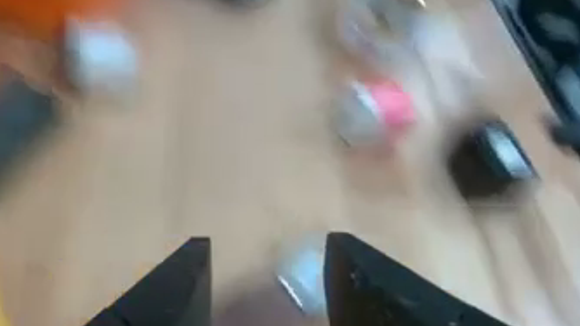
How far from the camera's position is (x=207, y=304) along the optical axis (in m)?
0.088

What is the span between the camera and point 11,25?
304mm

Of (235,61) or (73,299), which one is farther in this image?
(235,61)

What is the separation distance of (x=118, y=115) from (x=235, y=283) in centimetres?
11.0

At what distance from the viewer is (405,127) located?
337mm

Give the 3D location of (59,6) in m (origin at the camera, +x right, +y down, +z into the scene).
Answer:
(-0.120, -0.082, 0.280)

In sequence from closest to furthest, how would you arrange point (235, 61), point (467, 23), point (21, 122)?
point (21, 122), point (235, 61), point (467, 23)

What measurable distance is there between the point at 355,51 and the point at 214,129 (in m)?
0.136

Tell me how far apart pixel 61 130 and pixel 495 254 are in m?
0.236

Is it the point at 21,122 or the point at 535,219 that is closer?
the point at 21,122

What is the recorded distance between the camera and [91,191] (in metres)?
0.253

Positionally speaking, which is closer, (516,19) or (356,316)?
(356,316)

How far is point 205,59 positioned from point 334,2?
0.459ft

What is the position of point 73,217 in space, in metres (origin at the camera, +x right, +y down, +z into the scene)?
(-0.096, 0.024, 0.241)

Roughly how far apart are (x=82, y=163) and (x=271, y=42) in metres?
0.166

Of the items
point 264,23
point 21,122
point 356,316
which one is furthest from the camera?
point 264,23

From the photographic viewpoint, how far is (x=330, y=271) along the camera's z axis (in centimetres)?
10.3

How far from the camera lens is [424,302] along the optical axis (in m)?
0.078

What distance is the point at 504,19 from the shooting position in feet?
1.679

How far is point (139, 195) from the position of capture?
26.1 cm

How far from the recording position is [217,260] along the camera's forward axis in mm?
252

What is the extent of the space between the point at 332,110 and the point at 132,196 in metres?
0.144

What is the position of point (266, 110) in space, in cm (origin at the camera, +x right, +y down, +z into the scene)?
(-1.5, -3.1, 33.1)
